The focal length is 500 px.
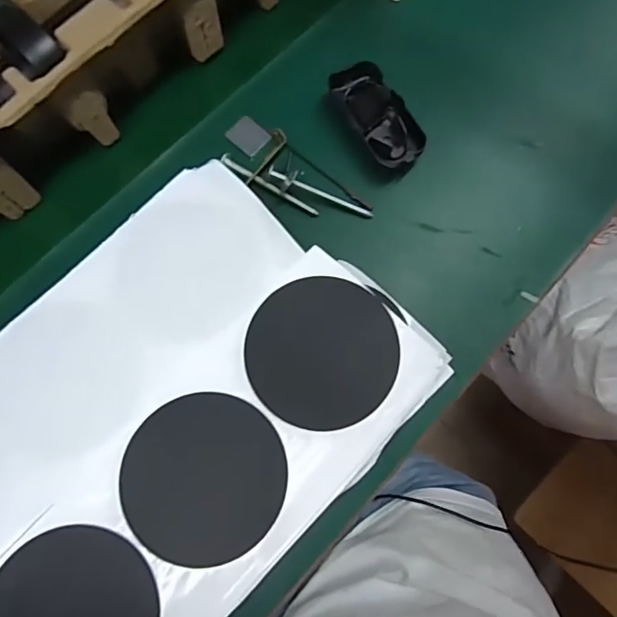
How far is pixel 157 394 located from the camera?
0.319 metres

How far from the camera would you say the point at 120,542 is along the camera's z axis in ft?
0.975

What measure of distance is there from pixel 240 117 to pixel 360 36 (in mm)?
148

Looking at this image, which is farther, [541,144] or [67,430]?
[541,144]

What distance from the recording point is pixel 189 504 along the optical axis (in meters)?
0.298

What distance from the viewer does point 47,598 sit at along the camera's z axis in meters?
0.293

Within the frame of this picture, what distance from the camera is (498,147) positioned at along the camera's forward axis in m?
0.470

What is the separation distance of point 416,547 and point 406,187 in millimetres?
333

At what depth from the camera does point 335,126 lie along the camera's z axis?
18.83 inches

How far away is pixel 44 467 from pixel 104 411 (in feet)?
0.147

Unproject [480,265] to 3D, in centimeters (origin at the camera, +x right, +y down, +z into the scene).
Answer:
(15.7, -4.0, 44.5)

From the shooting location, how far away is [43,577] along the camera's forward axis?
29.5 centimetres

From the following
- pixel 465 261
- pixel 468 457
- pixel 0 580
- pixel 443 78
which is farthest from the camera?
pixel 468 457

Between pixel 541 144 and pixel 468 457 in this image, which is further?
pixel 468 457

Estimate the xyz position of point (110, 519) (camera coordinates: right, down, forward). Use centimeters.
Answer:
(-11.2, 12.0, 29.9)

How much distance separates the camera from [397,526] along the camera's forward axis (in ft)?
1.647

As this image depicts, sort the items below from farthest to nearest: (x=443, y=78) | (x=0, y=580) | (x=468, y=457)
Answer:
(x=468, y=457) > (x=443, y=78) > (x=0, y=580)

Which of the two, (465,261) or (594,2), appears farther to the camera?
(594,2)

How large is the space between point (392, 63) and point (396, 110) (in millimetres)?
70

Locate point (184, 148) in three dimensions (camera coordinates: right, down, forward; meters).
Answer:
(-0.115, -0.151, 0.480)

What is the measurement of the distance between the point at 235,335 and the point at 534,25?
0.459 metres

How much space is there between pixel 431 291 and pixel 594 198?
169 millimetres

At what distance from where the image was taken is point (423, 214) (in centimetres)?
45.7
